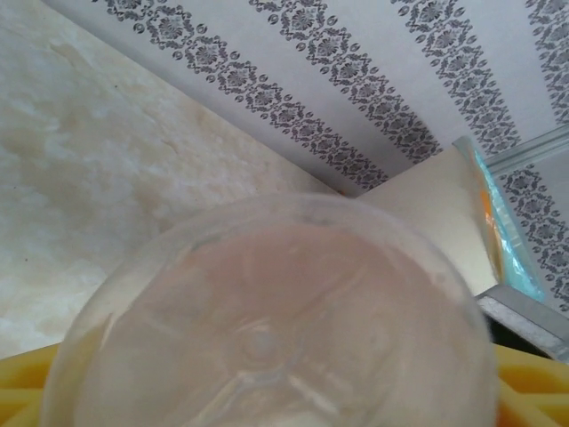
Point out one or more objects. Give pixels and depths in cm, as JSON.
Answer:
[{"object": "bottle", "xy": [268, 330], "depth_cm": 8.5}, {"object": "bin", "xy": [436, 218], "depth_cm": 47.6}]

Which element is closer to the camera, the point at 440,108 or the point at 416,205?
the point at 416,205

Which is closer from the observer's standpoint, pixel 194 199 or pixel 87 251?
pixel 87 251

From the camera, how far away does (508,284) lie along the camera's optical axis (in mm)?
444

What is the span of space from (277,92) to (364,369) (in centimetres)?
55.6

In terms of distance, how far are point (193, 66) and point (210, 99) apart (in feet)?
0.213

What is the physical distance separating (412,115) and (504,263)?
33.7 centimetres

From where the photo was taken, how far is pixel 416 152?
0.762m

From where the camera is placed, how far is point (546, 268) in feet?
2.269

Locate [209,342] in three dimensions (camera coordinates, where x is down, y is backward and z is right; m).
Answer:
(0.030, -0.082, -0.016)

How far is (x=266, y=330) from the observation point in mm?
85

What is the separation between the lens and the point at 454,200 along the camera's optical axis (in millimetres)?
459

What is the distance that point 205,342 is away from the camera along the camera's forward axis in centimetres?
8.2

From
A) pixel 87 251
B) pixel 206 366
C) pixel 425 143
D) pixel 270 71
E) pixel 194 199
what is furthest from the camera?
pixel 425 143

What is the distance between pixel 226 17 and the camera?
45.9 centimetres

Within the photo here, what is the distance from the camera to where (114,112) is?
1.410 feet

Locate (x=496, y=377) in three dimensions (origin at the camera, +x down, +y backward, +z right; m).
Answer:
(0.031, -0.066, 0.042)

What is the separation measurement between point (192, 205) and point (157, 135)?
0.106 meters
